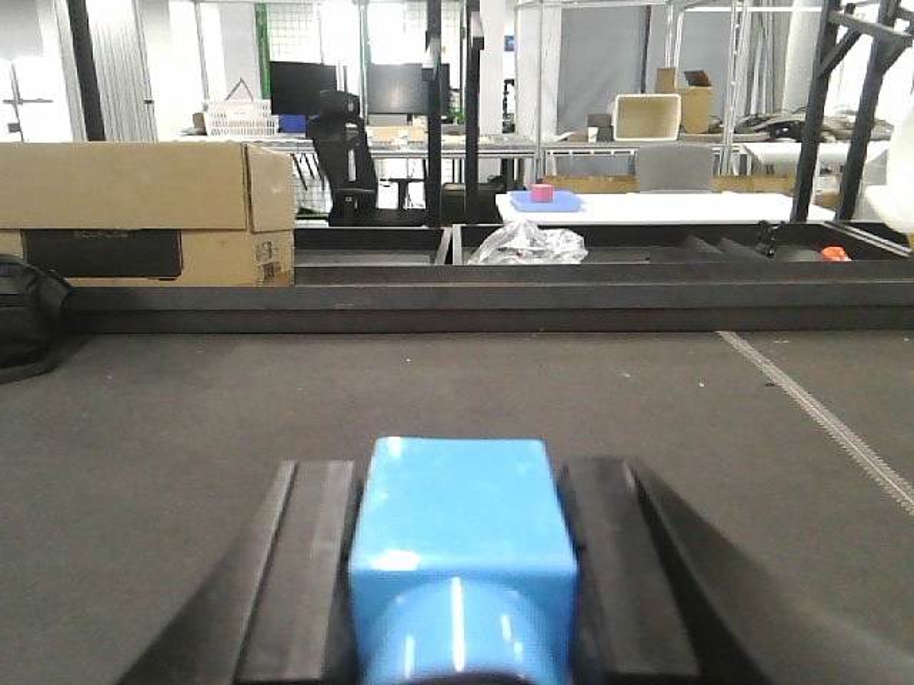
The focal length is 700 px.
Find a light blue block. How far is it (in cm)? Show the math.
Pixel: (460, 530)
Edges: (349, 560), (576, 560)
Size in the image = 576 - 349 = 227 px
Actual size: about 2.7 cm
Depth = focal length * actual size / size in the image = 700 * 2.7 / 227 = 8.3 cm
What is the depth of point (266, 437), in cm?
76.8
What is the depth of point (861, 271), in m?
1.263
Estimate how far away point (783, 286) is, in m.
1.037
